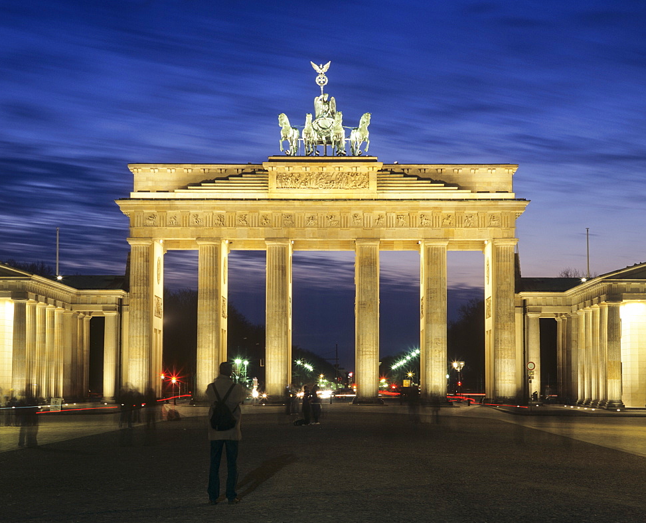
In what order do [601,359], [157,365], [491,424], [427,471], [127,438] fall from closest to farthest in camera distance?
[427,471], [127,438], [491,424], [601,359], [157,365]

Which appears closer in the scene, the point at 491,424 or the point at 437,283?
the point at 491,424

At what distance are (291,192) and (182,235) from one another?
28.1ft

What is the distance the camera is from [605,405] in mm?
55400

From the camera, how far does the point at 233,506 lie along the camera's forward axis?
13956 millimetres

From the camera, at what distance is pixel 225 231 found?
65.7 metres

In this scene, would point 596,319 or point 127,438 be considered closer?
point 127,438

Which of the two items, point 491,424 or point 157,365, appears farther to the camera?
point 157,365

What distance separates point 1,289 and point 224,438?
44.1 m

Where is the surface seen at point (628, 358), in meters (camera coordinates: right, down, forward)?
(19.75, 6.29, 58.72)

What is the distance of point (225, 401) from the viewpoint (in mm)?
14656

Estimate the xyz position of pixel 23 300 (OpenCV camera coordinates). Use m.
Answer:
(-18.11, 2.39, 54.88)

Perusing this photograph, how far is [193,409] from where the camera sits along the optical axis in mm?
57964

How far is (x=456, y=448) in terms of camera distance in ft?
82.0

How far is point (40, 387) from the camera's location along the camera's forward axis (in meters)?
59.7

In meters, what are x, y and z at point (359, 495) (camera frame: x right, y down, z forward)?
(0.61, 3.89, 15.08)

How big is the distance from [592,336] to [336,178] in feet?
69.3

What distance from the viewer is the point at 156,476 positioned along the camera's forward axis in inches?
703

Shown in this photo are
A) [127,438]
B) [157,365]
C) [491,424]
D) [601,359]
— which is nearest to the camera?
[127,438]

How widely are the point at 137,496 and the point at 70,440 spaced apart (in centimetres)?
1429

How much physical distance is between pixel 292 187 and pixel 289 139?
3957 mm

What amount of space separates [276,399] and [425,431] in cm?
3181

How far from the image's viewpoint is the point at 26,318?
55.5 m
